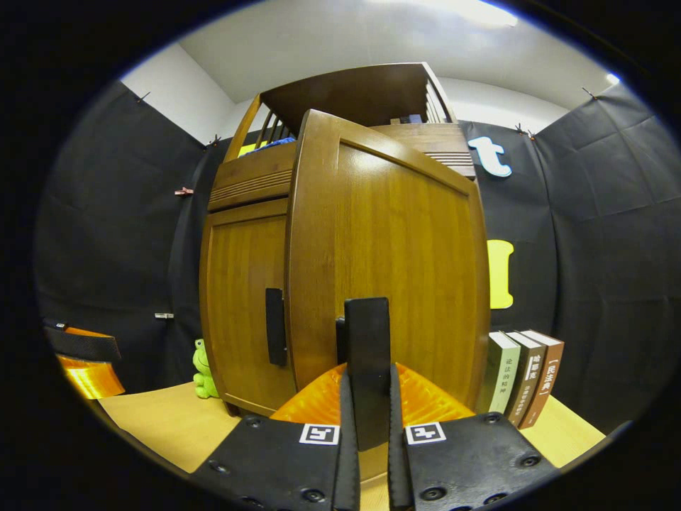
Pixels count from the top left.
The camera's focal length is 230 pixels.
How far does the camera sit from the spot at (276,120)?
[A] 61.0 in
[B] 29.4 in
[B] 29.4 in

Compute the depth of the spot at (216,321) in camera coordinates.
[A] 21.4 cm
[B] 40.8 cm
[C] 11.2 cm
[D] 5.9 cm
[B] 40.8 cm

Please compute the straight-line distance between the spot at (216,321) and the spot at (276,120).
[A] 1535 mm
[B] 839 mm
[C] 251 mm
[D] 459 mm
[B] 839 mm

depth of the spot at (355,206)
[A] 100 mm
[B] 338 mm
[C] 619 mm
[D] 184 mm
[D] 184 mm

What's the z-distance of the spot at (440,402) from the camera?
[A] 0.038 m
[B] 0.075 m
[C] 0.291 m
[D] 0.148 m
[B] 0.075 m

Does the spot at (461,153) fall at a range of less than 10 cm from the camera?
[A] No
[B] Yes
[A] No

